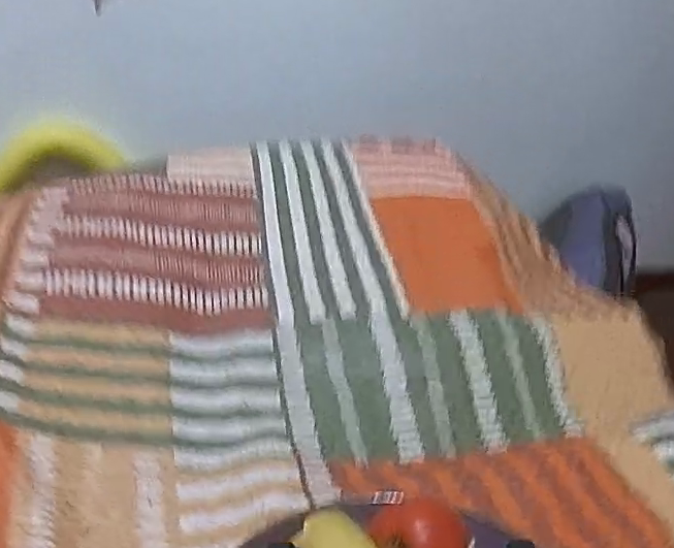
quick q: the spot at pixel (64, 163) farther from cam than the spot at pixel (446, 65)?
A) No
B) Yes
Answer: A
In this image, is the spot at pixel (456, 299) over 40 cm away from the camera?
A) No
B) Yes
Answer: B
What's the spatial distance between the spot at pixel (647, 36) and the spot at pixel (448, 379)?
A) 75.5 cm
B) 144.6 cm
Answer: B
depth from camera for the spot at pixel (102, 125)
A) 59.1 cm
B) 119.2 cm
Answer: B
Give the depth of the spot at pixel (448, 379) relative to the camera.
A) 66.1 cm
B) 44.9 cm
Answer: B
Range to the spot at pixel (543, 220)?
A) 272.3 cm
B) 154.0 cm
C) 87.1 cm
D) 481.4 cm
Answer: B
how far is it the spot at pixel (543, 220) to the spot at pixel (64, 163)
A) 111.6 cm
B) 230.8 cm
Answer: A
